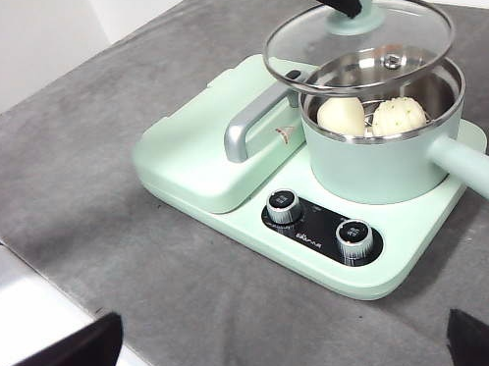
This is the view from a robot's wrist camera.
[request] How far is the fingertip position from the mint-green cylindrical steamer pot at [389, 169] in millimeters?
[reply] approx. 310mm
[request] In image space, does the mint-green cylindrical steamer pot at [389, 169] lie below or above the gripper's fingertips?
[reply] above
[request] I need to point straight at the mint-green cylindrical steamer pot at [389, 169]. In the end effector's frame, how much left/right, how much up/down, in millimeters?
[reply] 96mm right and 32mm down
